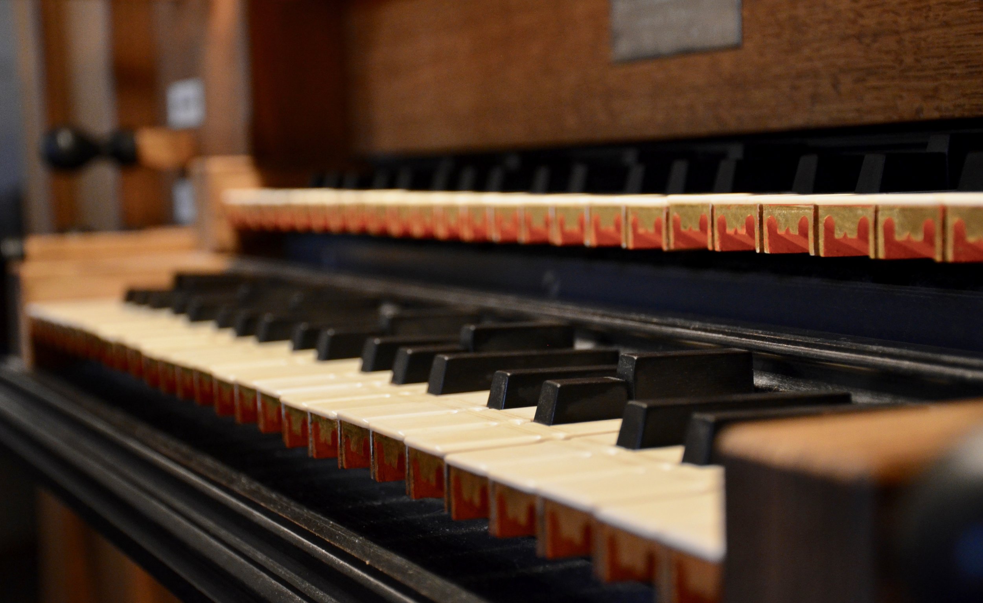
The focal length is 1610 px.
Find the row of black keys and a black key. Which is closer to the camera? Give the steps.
Row of black keys: at (505, 359), depth ≈ 63.1 cm
Black key: at (680, 410), depth ≈ 51.9 cm
Depths: 51.9 < 63.1
Closer to the camera: black key
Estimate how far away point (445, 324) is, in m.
0.748
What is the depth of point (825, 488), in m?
0.408
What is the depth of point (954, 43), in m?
0.604
